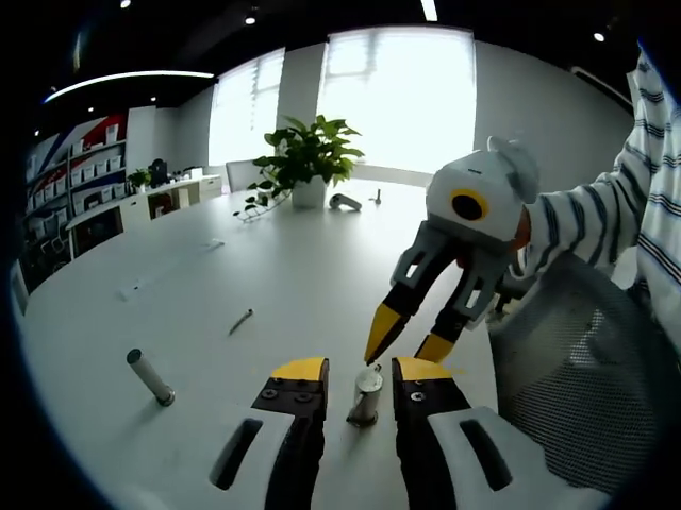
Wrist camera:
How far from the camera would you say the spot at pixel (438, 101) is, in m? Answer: 1.804 metres
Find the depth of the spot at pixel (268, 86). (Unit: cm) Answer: 236.6 centimetres
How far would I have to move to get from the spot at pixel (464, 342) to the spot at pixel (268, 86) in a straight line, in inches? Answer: 144.0 inches
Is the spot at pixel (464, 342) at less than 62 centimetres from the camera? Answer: yes
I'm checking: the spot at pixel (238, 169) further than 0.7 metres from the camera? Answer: yes
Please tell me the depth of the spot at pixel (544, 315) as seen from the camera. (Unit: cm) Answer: 19.8 centimetres
